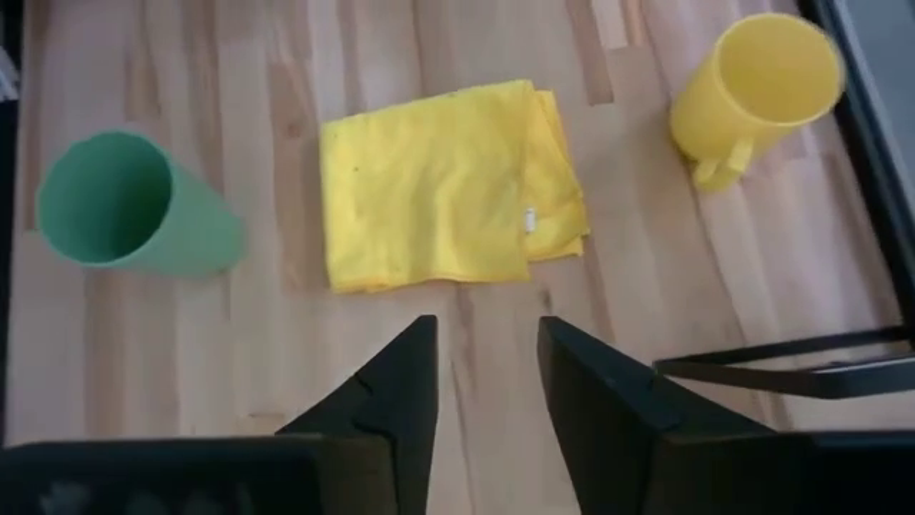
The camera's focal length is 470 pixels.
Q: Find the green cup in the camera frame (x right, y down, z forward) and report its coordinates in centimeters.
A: [-24.3, -3.1, 34.7]
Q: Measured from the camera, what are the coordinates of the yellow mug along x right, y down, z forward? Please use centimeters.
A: [24.8, -13.6, 36.6]
